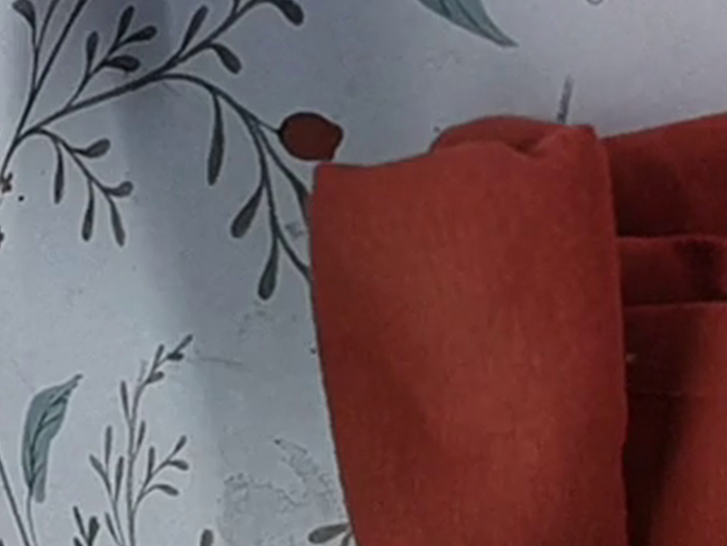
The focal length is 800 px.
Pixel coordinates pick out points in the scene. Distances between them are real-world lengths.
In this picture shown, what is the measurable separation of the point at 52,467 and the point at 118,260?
0.141 feet

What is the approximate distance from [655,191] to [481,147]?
3.1 cm

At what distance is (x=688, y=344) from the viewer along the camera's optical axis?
0.087 meters

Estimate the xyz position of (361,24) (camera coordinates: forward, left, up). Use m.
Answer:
(0.118, 0.001, 0.038)

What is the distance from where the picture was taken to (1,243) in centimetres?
15.3

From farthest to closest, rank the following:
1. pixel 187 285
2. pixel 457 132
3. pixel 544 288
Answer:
pixel 187 285 → pixel 457 132 → pixel 544 288

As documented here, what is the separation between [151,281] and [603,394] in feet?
0.277

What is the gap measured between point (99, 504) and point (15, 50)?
9.4 cm

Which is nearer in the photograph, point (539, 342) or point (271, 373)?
point (539, 342)

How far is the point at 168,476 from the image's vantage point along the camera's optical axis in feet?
0.428

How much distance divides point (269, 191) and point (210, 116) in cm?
1.8

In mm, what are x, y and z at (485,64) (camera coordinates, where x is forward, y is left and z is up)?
(109, -17, 29)

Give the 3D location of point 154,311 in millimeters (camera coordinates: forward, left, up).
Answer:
(133, 35, -7)

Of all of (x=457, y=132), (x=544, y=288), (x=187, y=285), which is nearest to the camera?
(x=544, y=288)

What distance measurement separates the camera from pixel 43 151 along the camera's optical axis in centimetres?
14.9

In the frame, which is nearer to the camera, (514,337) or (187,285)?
(514,337)

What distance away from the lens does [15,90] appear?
6.10 inches

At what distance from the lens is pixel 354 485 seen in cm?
8.6

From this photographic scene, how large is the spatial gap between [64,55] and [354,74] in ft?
0.221

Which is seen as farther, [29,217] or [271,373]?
[29,217]

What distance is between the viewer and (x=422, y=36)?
0.114 m

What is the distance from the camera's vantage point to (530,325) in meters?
0.073

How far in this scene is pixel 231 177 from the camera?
0.127m
